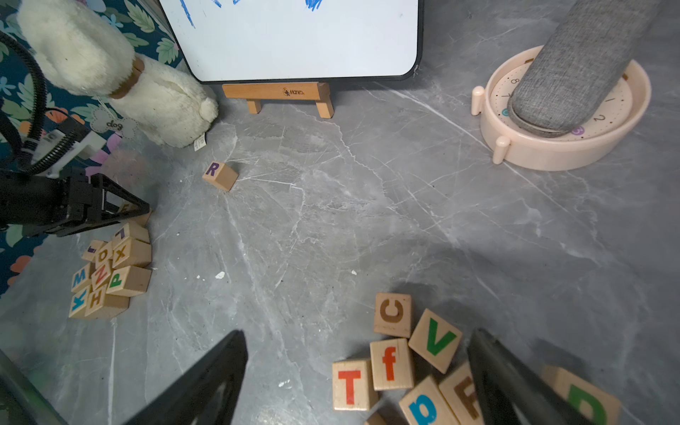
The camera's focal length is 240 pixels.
The wooden stand at (275,90) is on the left or the right of the end effector?
[1] left
[2] right
Answer: [1] left
What's the remaining forward stroke to the wooden stand at (275,90)?
[1] 63.2 centimeters
[2] 32.1 centimeters
[3] 16.3 centimeters
[4] 8.3 centimeters
Answer: [2] 32.1 centimeters
Does the hand have to go higher or lower in its camera image to point at the wooden stand at (275,90)?
[1] down
[2] up
Answer: [2] up
